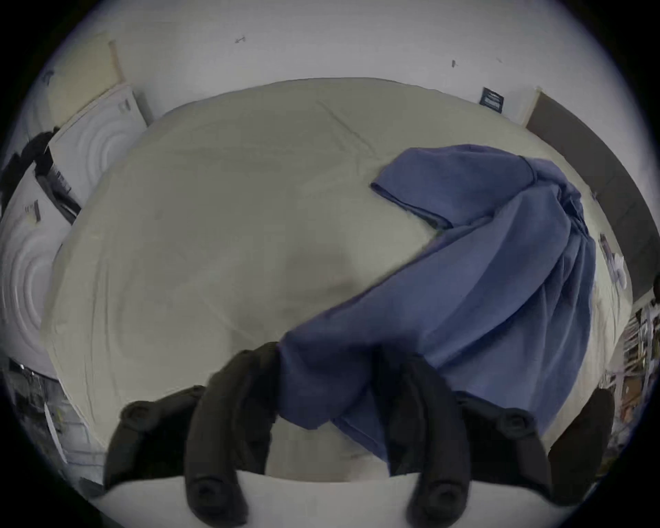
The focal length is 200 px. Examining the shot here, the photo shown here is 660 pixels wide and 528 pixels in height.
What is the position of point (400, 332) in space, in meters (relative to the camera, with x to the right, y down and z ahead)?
(0.049, 0.048, 0.127)

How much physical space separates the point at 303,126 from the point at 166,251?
0.237 m

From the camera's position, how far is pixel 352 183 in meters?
0.167

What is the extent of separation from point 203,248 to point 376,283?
0.137 metres

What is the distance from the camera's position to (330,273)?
0.418ft

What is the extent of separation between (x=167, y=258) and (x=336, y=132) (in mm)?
243

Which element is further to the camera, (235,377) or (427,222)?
(427,222)

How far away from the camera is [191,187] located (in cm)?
17.7

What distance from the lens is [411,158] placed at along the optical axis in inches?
6.65

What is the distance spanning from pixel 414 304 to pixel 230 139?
12.51 inches

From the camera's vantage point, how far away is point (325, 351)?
12.3 centimetres

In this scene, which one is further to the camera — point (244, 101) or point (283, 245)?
point (244, 101)

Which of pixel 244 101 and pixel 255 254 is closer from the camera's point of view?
pixel 255 254

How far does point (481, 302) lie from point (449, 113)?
0.496 meters

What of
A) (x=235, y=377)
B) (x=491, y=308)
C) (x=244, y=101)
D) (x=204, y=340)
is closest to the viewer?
(x=235, y=377)

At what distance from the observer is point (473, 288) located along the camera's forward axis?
0.464 feet

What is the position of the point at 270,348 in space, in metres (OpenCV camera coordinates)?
(-0.037, 0.051, 0.109)

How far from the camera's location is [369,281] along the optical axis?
124mm

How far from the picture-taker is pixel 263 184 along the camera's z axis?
0.169 meters

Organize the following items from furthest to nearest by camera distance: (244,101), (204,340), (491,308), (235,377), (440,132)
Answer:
(244,101), (440,132), (491,308), (204,340), (235,377)

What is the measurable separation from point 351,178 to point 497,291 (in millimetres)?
175

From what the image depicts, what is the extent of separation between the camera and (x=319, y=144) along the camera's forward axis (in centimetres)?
20.2

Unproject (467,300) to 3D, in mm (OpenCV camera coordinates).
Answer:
(118, 31, 140)
